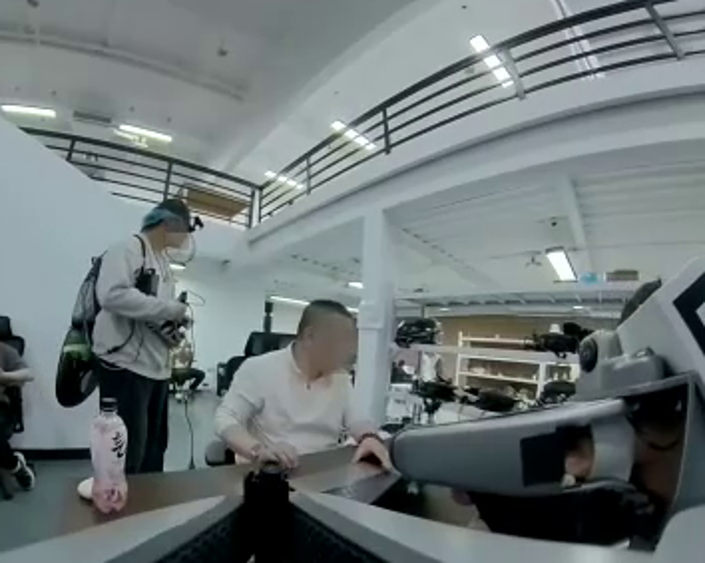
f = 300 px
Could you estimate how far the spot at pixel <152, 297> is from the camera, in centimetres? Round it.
108 cm.

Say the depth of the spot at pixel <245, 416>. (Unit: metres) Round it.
0.89 m.

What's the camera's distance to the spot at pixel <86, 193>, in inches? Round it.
70 in.

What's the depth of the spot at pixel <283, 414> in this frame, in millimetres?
924 mm.

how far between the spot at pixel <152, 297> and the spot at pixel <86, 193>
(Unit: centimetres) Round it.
158 cm.

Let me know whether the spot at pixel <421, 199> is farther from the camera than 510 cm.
No.

